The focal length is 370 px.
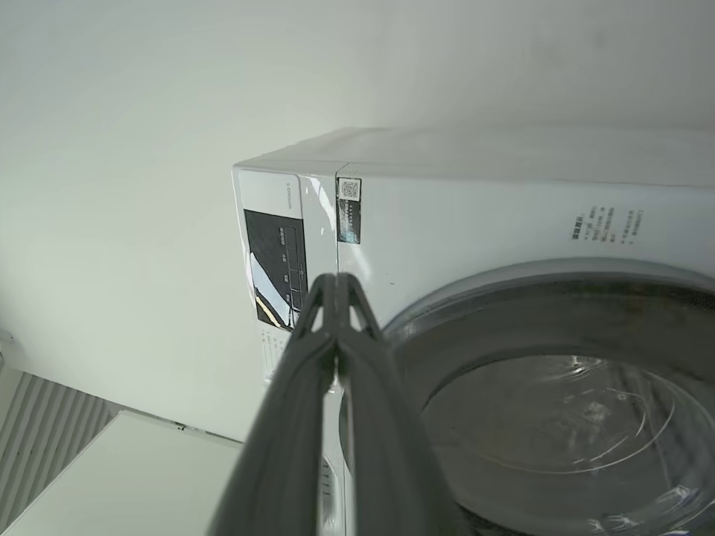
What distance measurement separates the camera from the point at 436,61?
0.813 metres

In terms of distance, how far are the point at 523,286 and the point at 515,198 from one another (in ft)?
0.246

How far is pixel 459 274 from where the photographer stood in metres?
0.361

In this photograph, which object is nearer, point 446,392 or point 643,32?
point 446,392

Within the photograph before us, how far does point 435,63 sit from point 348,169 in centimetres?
59.0

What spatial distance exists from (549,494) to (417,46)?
0.863 m

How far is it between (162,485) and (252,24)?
1858mm

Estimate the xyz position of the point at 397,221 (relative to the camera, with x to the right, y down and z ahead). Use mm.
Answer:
(37, -45, 359)

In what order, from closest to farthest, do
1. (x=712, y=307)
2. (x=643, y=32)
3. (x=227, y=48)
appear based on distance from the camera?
(x=712, y=307), (x=643, y=32), (x=227, y=48)

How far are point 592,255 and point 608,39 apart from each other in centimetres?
65.5

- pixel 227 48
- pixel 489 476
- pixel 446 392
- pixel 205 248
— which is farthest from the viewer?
pixel 205 248

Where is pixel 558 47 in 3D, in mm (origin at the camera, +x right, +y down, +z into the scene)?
(401, -442, 747)

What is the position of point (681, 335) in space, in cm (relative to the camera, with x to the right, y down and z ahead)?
(25.5, 5.3, 30.0)

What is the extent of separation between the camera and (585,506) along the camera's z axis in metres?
0.501

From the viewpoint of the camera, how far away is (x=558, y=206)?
31.4 centimetres

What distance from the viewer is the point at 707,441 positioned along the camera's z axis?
1.283 feet

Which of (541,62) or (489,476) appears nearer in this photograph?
(489,476)

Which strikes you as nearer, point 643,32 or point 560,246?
point 560,246

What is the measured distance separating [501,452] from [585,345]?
0.250m

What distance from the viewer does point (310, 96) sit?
2.957ft

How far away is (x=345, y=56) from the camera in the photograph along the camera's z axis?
34.00 inches

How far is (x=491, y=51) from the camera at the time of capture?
77.9cm

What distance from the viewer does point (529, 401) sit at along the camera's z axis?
465mm
